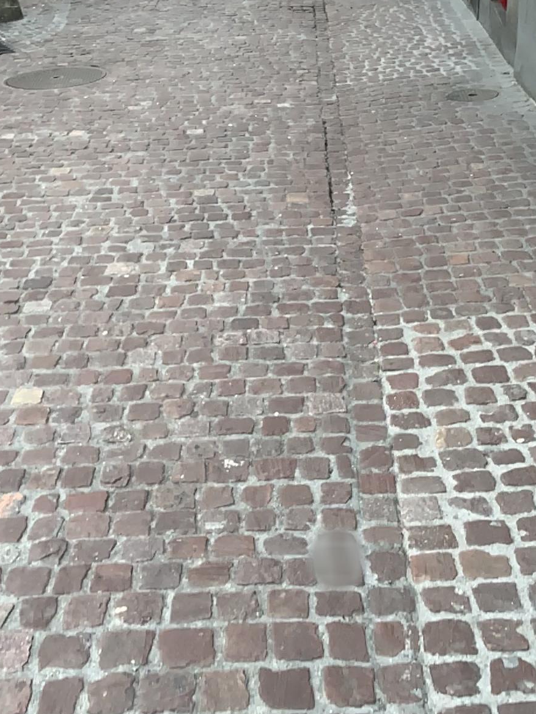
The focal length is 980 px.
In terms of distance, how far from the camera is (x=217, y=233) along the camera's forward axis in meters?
4.05

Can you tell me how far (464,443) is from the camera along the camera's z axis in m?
2.59

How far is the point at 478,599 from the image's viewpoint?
81.9 inches

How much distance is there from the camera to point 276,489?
2.47 m

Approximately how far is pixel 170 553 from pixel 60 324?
1314 mm

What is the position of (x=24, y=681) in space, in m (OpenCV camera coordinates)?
(-0.47, 0.63, 1.94)

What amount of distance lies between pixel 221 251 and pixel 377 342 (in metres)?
1.00

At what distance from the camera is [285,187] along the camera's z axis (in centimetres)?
448

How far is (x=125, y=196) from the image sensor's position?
4482 millimetres

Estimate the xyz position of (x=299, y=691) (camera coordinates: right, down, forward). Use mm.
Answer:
(59, 628, 1895)

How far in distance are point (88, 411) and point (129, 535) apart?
0.60 metres

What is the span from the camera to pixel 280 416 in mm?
2772

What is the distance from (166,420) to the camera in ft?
9.12

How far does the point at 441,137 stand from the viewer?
194 inches

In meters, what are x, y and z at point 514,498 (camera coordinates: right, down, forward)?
(0.59, 0.34, 2.37)

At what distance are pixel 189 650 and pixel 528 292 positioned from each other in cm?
187
